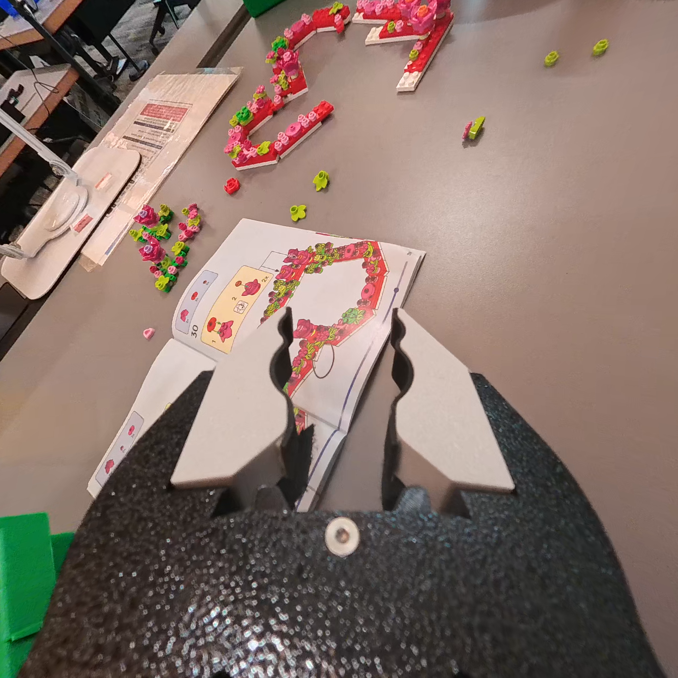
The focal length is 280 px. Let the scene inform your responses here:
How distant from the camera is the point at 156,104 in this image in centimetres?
40.4

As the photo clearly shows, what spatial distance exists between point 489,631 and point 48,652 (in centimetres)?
6.3

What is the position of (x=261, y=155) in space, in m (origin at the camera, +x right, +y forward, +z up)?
(-0.072, 0.264, 0.170)

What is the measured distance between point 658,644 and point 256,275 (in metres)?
0.270

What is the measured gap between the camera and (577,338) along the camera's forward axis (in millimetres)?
141

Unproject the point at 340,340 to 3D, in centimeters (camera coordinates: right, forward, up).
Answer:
(0.1, 18.2, -0.1)

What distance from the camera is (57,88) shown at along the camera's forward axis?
3.526ft

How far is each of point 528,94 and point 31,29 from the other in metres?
1.811

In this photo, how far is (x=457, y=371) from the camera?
0.093 meters

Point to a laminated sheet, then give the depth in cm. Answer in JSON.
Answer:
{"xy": [165, 121], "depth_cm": 37.7}

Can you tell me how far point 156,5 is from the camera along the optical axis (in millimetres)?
2772

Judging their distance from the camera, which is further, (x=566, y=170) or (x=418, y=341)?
(x=566, y=170)

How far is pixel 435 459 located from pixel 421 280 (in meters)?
0.134

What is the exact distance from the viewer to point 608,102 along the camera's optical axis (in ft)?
0.574

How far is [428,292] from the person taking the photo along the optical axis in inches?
6.91

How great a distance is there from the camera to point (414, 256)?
18.2 centimetres

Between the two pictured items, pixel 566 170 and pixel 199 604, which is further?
pixel 566 170

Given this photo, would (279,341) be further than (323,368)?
No

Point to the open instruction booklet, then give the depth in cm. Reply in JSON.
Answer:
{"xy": [330, 286], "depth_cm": 20.0}
